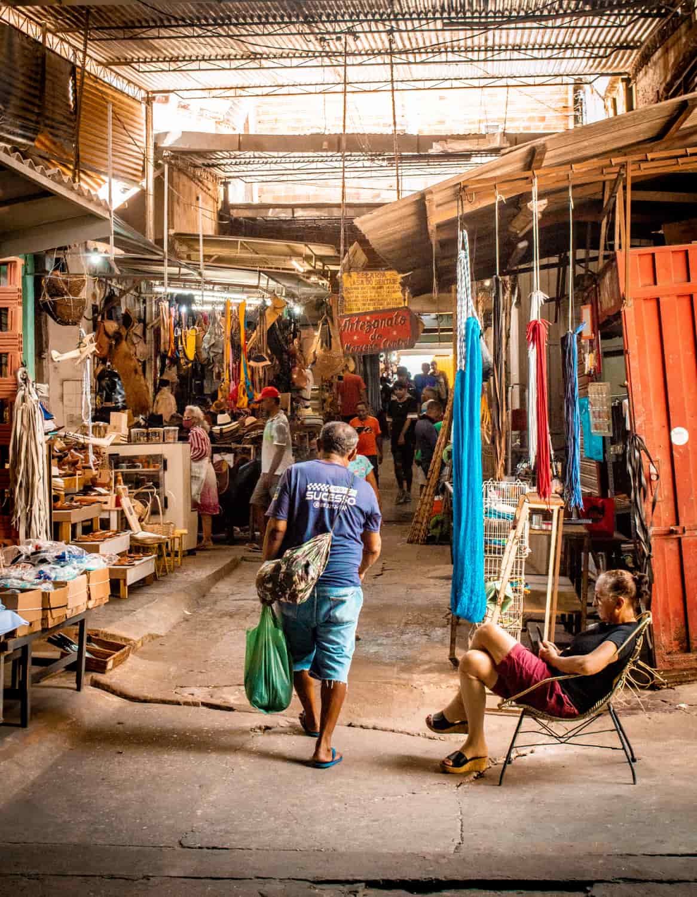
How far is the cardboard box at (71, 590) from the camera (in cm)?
587.5
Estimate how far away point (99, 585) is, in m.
6.30
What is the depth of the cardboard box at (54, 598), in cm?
559.4
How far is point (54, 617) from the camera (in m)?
5.57
